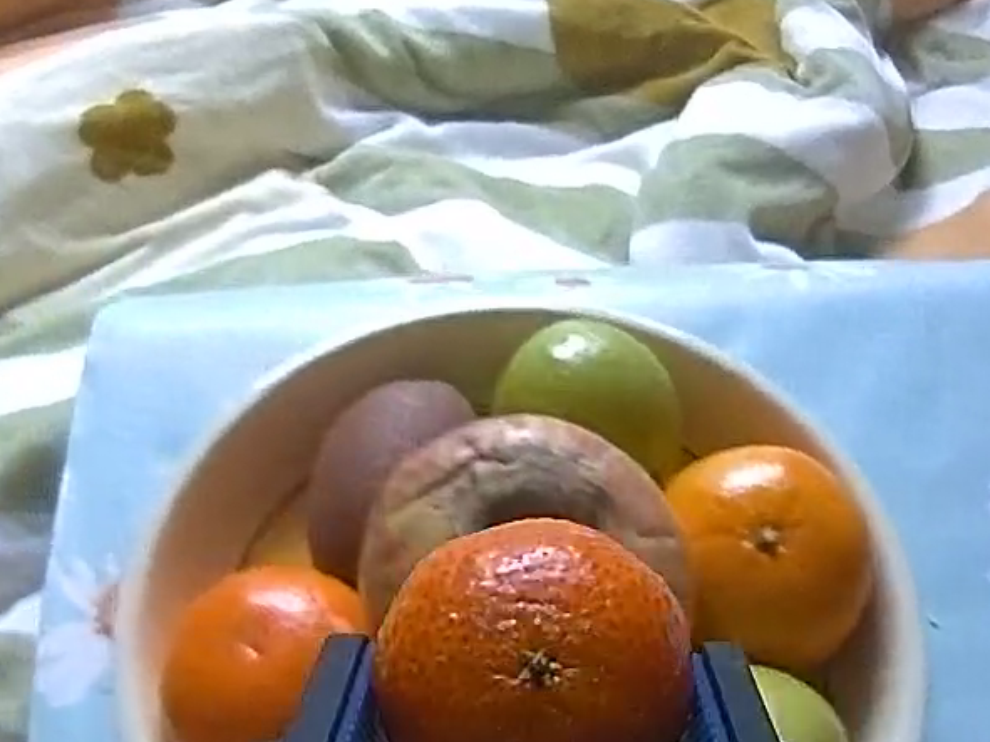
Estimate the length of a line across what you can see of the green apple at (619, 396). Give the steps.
True size ~ 4.5 cm
Edges: (516, 352), (680, 422)
Size in the image = sqrt((680 - 516)**2 + (422 - 352)**2) = 178 px
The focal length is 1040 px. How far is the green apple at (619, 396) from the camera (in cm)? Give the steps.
Distance = focal length * true size / size in the image = 1040 * 4.5 / 178 = 26.3 cm
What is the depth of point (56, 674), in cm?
25.8
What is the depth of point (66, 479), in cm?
29.6
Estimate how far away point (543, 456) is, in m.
0.209
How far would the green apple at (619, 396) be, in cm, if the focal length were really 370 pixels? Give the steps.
Distance = focal length * true size / size in the image = 370 * 4.5 / 178 = 9.4 cm
